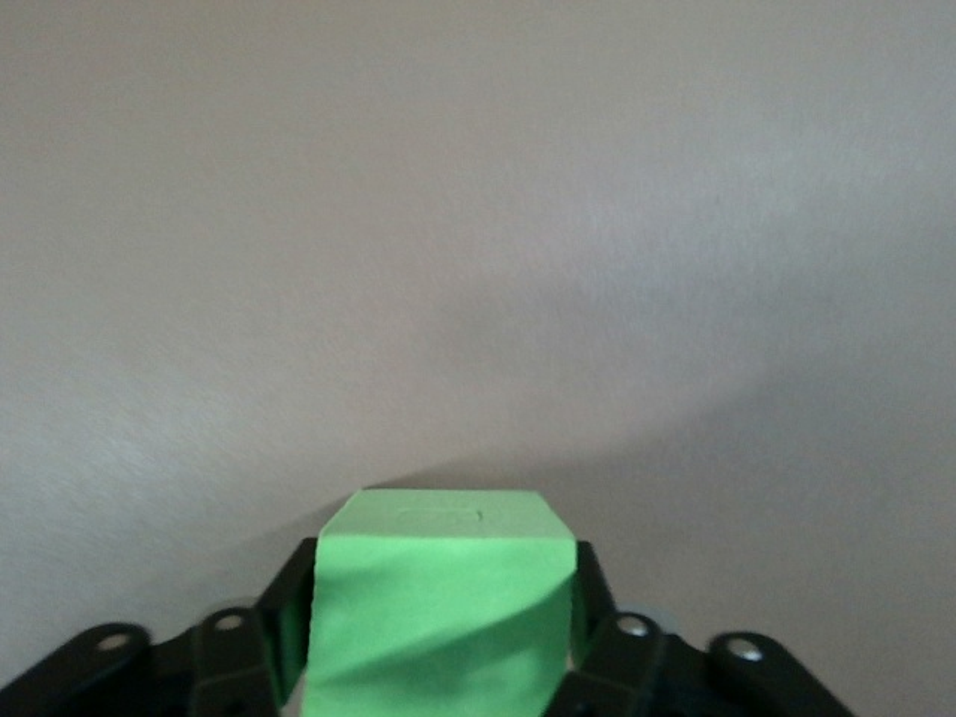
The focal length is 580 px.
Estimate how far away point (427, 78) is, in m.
0.192
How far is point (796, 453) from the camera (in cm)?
20.0
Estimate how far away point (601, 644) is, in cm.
10.8
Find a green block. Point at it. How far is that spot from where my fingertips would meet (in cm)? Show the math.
Where the fingertips would meet: at (446, 583), depth ≈ 16.4 cm
Green block: at (442, 604), depth ≈ 13.1 cm
Ahead = object depth − fingertip depth = 13.1 − 16.4 = -3.3 cm
Right of the fingertips ≈ 0.1 cm
Down from the fingertips ≈ -0.8 cm
Distance = √(ahead² + right² + down²) = √((-3.3)² + 0.1² + (-0.8)²) = 3.4 cm
